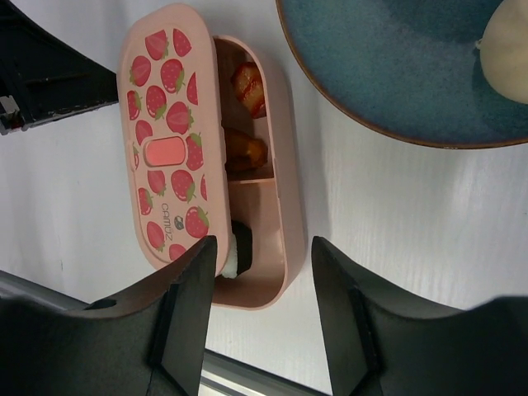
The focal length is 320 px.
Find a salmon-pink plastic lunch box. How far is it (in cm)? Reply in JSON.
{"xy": [178, 102], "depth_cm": 21.5}
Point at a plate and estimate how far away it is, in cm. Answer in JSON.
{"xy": [394, 62], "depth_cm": 18.7}
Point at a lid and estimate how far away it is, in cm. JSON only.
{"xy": [167, 76], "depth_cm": 21.6}
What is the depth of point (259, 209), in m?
0.26
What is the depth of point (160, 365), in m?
0.07
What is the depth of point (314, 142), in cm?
23.1
